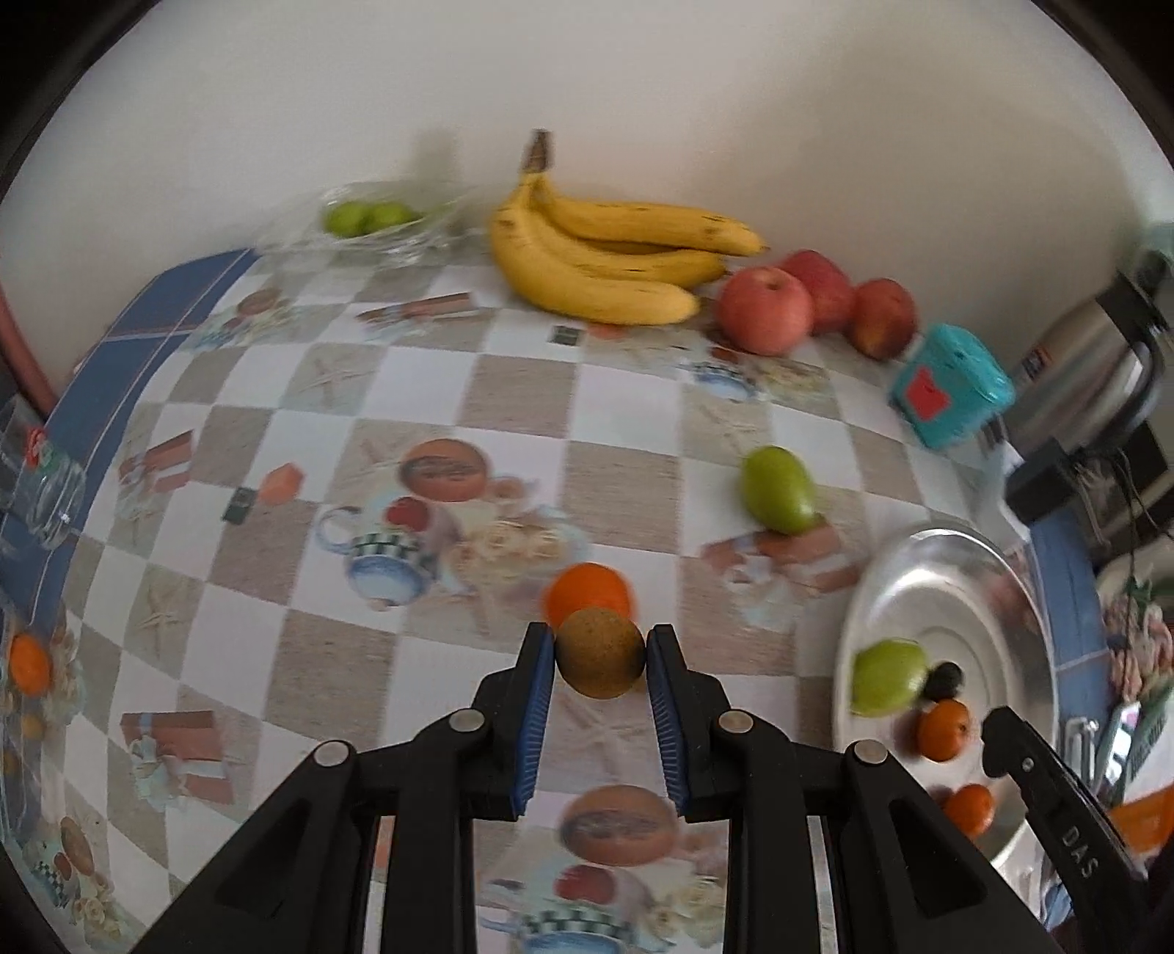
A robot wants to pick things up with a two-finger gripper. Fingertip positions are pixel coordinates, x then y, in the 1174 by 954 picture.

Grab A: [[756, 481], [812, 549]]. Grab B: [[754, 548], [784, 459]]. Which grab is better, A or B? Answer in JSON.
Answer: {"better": "B", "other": "finger_hits_object"}

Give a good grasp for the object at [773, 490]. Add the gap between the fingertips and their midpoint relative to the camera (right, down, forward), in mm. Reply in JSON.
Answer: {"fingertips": [[706, 476], [825, 514]], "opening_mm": 79, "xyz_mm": [102, -12, 249]}

